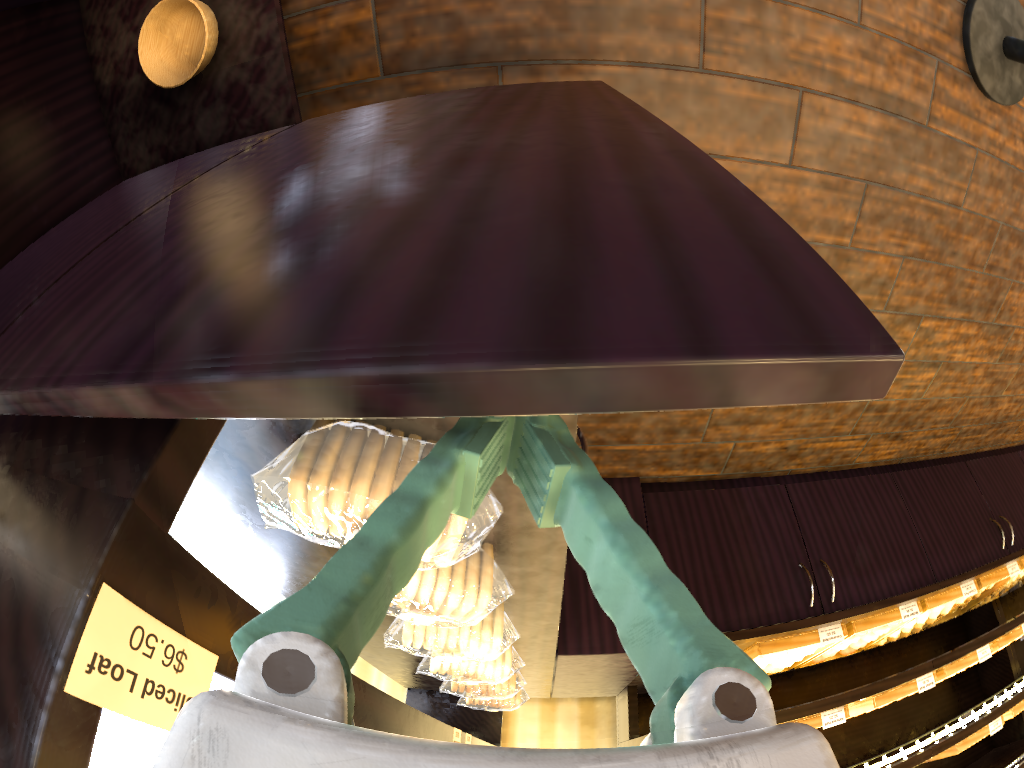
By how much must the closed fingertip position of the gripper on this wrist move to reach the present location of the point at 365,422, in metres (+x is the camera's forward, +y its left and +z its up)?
(0.284, 0.153, -0.022)

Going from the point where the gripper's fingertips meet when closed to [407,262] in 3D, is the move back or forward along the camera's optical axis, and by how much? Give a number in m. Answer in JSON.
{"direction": "back", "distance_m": 0.026}

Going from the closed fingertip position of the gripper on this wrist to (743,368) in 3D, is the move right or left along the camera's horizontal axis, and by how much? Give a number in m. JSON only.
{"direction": "right", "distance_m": 0.056}

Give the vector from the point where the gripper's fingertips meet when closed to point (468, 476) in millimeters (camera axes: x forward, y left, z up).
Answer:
(-40, 13, -9)

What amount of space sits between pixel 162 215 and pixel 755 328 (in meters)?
0.46

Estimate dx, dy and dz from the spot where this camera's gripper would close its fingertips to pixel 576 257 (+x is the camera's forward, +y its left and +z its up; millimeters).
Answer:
(-35, -21, 59)

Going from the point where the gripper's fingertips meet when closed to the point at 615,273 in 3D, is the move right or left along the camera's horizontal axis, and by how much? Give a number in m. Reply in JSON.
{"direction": "right", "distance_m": 0.031}

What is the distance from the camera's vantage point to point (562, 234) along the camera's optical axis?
0.508 ft

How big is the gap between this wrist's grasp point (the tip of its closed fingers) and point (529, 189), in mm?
109

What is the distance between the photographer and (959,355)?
1043 mm

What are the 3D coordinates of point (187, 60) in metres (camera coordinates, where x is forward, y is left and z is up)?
(0.554, 0.615, 0.613)

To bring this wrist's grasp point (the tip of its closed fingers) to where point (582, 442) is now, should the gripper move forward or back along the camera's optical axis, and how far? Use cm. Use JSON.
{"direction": "forward", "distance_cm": 48.7}

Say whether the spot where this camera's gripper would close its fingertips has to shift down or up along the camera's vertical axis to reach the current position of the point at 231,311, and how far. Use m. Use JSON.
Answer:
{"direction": "up", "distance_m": 0.045}

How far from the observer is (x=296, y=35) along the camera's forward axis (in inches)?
25.34

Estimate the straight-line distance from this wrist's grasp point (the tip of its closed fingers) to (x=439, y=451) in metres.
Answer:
0.05

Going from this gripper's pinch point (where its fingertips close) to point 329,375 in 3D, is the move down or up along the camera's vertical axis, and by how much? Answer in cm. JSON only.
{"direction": "up", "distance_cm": 2.1}

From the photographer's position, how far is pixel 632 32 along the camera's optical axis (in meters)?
0.64

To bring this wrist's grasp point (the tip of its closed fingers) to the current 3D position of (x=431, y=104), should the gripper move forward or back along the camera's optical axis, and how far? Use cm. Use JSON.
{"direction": "forward", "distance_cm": 34.1}

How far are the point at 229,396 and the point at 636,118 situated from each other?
14.36 inches
